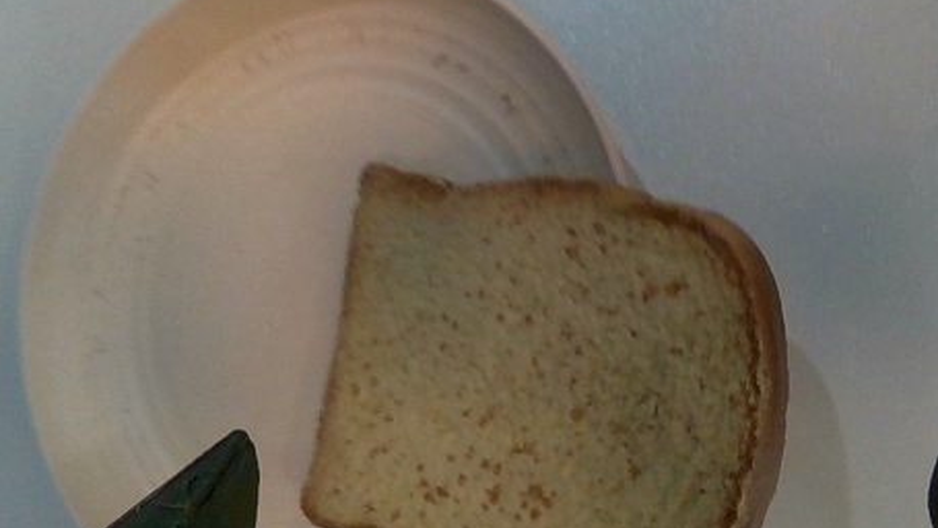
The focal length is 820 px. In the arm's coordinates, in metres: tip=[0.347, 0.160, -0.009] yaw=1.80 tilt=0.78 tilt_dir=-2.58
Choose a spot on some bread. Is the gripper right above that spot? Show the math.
Bread: pixel (551, 419)
Spot straight below the gripper: (682, 464)
Offset right in the image ≈ -0.033 m
Offset up in the image ≈ 0.011 m
Image right, in the arm's axes = (cos(yaw), sin(yaw)) = (cos(1.80), sin(1.80)) = (-0.227, 0.974)
Image up, in the arm's axes = (-sin(yaw), cos(yaw)) = (-0.974, -0.227)
Move = offset right · image right + offset up · image up = -0.033 · (-0.227, 0.974) + 0.011 · (-0.974, -0.227) = (-0.003, -0.035) m
New position = tip + move = (0.347, 0.160) + (-0.003, -0.035) = (0.344, 0.125) m
Length of the move = √((-0.003)² + (-0.035)²) = 0.035 m
Lined up (within 0.02 m)? 0.035 ≥ 0.02, so no
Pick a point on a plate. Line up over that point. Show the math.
Plate: pixel (192, 221)
Spot straight below the gripper: (682, 464)
Offset right in the image ≈ -0.175 m
Offset up in the image ≈ 0.082 m
Image right, in the arm's axes = (cos(yaw), sin(yaw)) = (cos(1.80), sin(1.80)) = (-0.227, 0.974)
Image up, in the arm's axes = (-sin(yaw), cos(yaw)) = (-0.974, -0.227)
Move = offset right · image right + offset up · image up = -0.175 · (-0.227, 0.974) + 0.082 · (-0.974, -0.227) = (-0.040, -0.189) m
New position = tip + move = (0.347, 0.160) + (-0.040, -0.189) = (0.307, -0.029) m
Length of the move = √((-0.040)² + (-0.189)²) = 0.193 m
Lined up before moving (within 0.02 m)? 0.193 ≥ 0.02, so no
